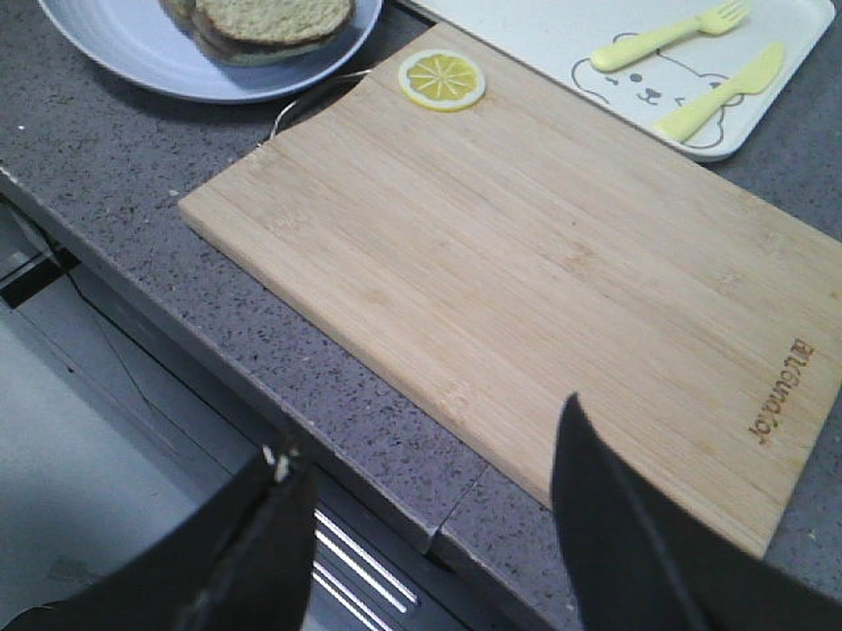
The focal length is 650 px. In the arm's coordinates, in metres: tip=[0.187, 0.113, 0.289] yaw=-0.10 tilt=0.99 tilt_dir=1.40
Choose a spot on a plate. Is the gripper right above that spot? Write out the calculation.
Plate: at (126, 36)
Spot straight below the gripper: below the image
Offset right in the image ≈ -0.187 m
Offset up in the image ≈ 0.367 m
Image right, in the arm's axes = (cos(yaw), sin(yaw)) = (cos(-0.10), sin(-0.10)) = (0.995, -0.100)
Image up, in the arm's axes = (-sin(yaw), cos(yaw)) = (0.100, 0.995)
Move = offset right × image right + offset up × image up = -0.187 × (0.995, -0.100) + 0.367 × (0.100, 0.995) = (-0.149, 0.384) m
Target = tip + move = (0.187, 0.113) + (-0.149, 0.384) = (0.038, 0.497) m
Distance to move = √((-0.149)² + 0.384²) = 0.412 m
Lined up (within 0.02 m)? 0.412 ≥ 0.02, so no
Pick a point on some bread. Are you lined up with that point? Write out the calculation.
Bread: at (238, 32)
Spot straight below the gripper: below the image
Offset right in the image ≈ -0.107 m
Offset up in the image ≈ 0.352 m
Image right, in the arm's axes = (cos(yaw), sin(yaw)) = (cos(-0.10), sin(-0.10)) = (0.995, -0.100)
Image up, in the arm's axes = (-sin(yaw), cos(yaw)) = (0.100, 0.995)
Move = offset right × image right + offset up × image up = -0.107 × (0.995, -0.100) + 0.352 × (0.100, 0.995) = (-0.071, 0.361) m
Target = tip + move = (0.187, 0.113) + (-0.071, 0.361) = (0.116, 0.474) m
Distance to move = √((-0.071)² + 0.361²) = 0.368 m
Lined up (within 0.02 m)? 0.368 ≥ 0.02, so no
